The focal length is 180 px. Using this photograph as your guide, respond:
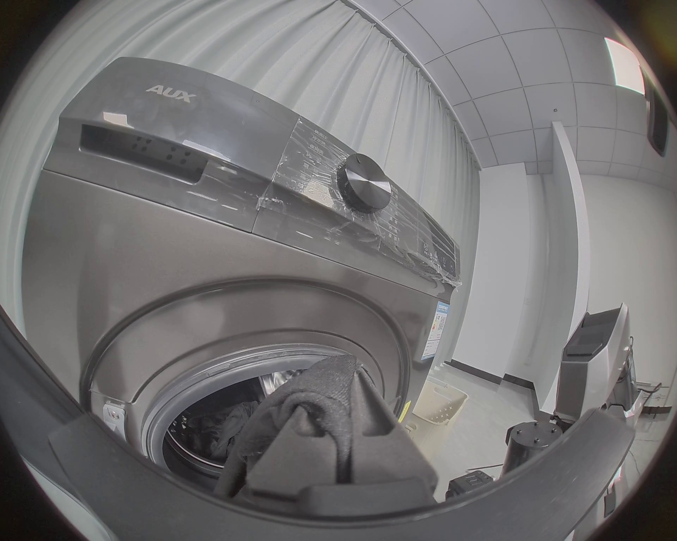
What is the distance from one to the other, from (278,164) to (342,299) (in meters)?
0.135

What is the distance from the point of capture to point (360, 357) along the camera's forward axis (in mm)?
217

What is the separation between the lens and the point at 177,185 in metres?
0.091

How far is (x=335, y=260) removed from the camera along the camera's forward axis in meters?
0.166

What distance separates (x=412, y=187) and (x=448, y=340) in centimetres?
172.4

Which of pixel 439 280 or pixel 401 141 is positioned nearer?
pixel 439 280

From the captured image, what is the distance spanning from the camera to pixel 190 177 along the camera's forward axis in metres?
0.095

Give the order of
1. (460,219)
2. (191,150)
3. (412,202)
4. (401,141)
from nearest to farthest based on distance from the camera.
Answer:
(191,150), (412,202), (401,141), (460,219)

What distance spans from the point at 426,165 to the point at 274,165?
148.3 cm

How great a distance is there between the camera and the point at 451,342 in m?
1.901

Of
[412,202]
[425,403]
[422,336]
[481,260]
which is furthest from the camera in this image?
[481,260]

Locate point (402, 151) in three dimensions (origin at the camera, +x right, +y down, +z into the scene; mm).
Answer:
(416, -769, 1026)

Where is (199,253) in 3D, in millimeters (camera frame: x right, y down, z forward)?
(-95, -11, 107)

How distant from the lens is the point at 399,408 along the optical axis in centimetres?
28.7

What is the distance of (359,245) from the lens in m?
0.178

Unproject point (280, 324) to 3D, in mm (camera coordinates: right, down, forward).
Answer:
(-52, 49, 155)

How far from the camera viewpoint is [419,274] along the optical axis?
247 mm

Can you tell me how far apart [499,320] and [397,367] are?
2.370 m

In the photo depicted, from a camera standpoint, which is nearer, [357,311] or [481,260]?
[357,311]

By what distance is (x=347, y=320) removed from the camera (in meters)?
0.195

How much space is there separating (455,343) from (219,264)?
260.4 cm

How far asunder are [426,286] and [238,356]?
0.261m

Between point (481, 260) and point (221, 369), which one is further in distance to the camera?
point (481, 260)
